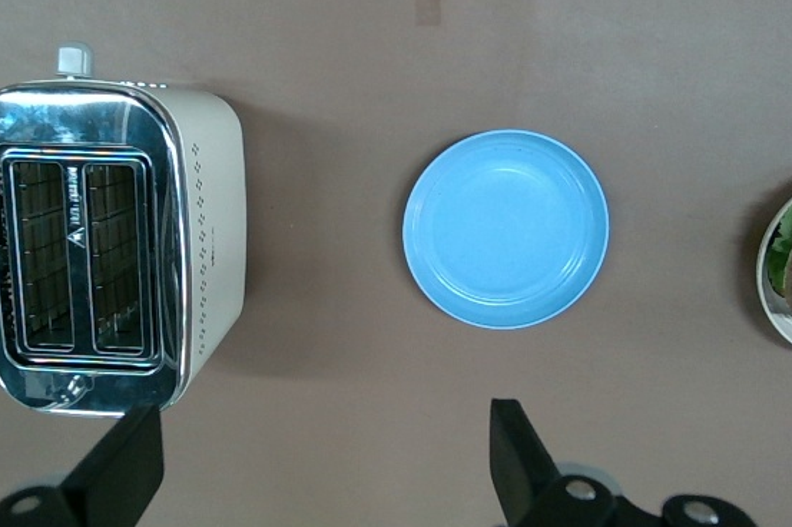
**Does the toaster or the blue plate sit farther from the camera? Answer in a sentence.**
The more distant is the blue plate.

**What's the actual width across the blue plate? Use inches. Tell me briefly.**
Looks like 7.8 in.

